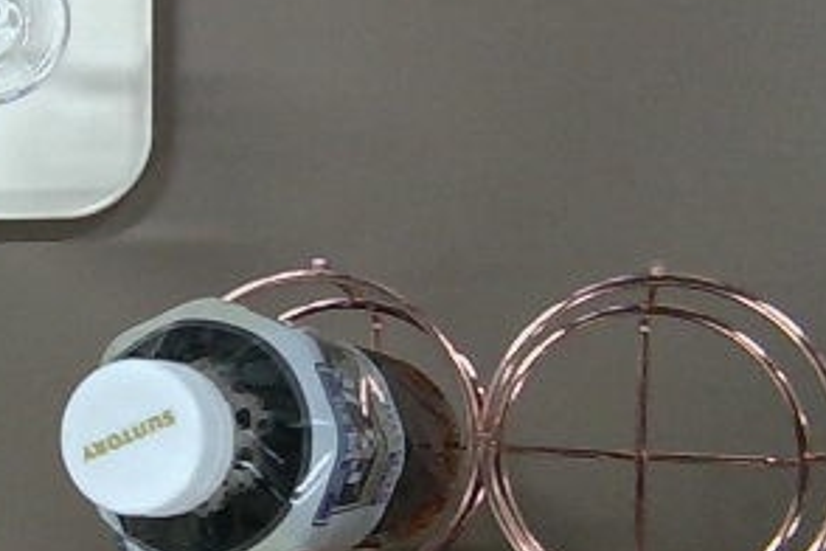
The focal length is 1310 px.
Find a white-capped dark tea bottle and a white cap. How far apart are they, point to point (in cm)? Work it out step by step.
White-capped dark tea bottle: at (240, 442), depth ≈ 31.1 cm
White cap: at (147, 423), depth ≈ 29.8 cm
Gap in the image plane ≈ 2.2 cm
Depth gap = 31.1 - 29.8 = 1.3 cm
Total distance = sqrt(gap in the image plane^2 + depth gap^2) = sqrt(2.2^2 + 1.3^2) = 2.6 cm
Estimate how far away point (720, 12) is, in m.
0.52
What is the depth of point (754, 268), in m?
0.50
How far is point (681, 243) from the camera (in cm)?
50.8
